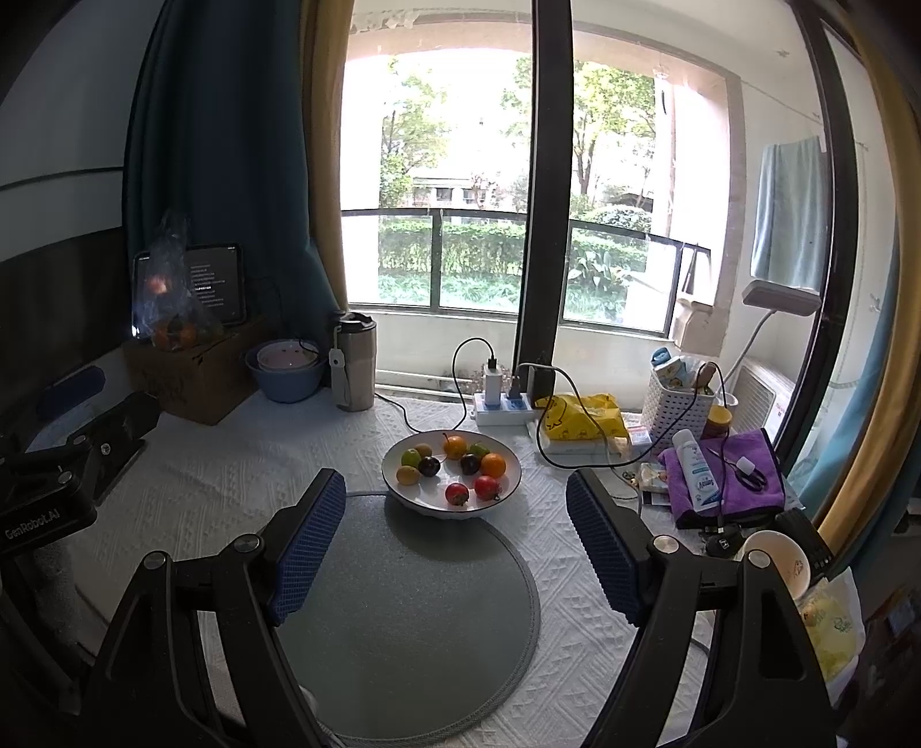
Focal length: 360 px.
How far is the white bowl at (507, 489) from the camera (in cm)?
46.0
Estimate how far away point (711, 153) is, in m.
1.45
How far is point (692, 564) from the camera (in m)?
0.06
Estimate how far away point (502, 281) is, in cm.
205.8
